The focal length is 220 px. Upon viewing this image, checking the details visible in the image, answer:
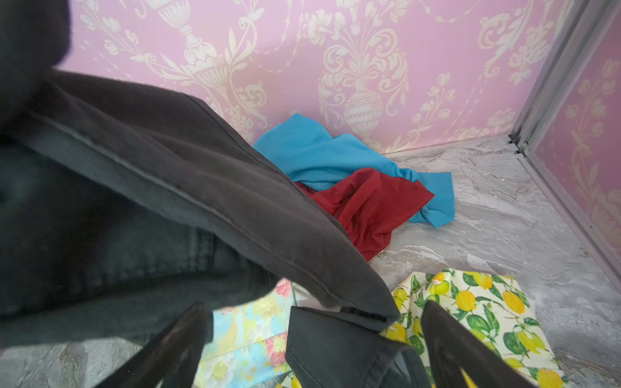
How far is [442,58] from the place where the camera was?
0.38 m

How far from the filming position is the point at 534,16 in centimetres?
33.3

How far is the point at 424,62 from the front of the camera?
38.8 cm

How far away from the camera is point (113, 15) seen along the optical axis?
0.37 m

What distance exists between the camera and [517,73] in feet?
1.29

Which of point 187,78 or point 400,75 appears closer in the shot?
point 400,75

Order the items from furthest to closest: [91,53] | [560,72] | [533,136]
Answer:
[533,136] → [91,53] → [560,72]

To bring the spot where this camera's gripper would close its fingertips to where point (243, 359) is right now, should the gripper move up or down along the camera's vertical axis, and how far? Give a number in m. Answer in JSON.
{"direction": "down", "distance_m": 0.189}

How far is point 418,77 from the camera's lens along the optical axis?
40.7 centimetres

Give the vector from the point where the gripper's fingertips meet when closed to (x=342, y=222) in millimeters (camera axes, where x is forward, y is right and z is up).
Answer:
(254, 51, 1)

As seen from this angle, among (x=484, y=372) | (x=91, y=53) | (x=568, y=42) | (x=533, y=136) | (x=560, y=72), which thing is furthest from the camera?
(x=533, y=136)

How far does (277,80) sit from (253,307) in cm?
38.8

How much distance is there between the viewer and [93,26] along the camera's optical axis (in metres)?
0.38

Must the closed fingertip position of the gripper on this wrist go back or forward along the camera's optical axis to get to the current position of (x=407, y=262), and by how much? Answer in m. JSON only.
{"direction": "forward", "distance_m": 0.267}

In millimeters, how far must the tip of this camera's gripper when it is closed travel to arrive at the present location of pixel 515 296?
320

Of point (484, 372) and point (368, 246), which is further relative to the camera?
point (368, 246)

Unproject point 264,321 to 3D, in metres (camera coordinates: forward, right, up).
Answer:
(0.343, -0.074, -0.196)

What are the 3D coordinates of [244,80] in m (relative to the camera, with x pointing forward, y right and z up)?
(0.432, -0.133, 0.200)

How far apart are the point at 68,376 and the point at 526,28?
0.97 meters

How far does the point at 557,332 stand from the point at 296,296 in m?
0.33

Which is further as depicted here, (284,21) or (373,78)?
(373,78)

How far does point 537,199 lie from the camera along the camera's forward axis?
1.195ft

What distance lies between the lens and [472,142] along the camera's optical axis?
471mm

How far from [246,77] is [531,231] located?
0.55 meters

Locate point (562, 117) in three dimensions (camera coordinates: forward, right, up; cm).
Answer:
(39.3, 45.4, 12.1)

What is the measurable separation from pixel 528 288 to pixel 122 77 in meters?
0.78

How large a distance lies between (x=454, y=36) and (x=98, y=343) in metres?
0.84
